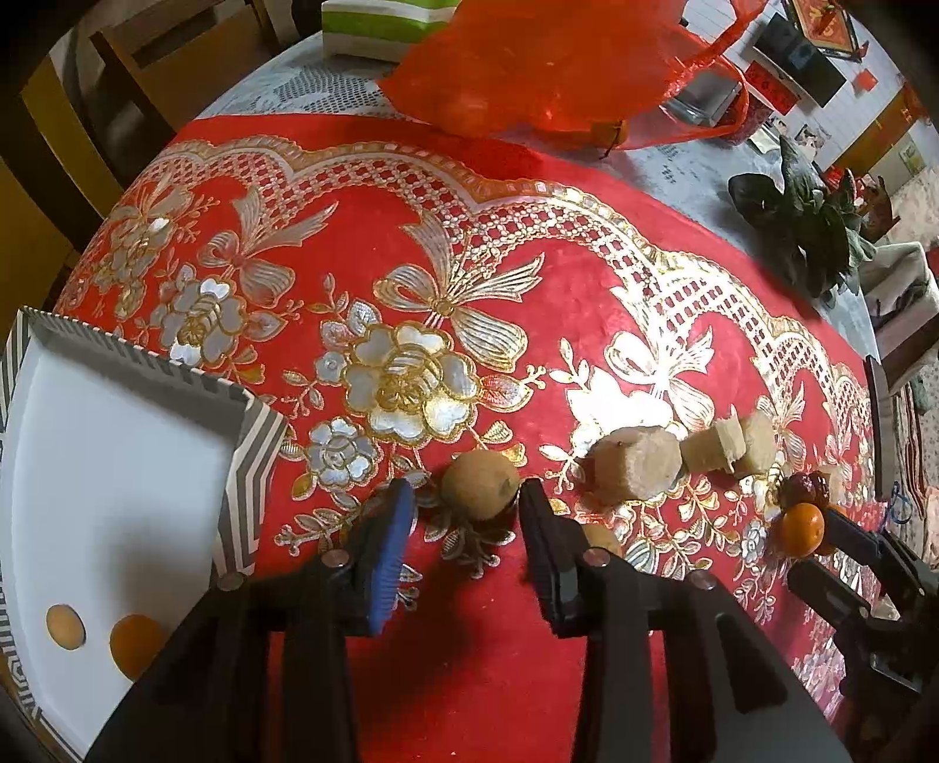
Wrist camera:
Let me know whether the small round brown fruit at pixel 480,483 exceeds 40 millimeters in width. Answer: No
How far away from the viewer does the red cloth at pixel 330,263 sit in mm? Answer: 147 millimeters
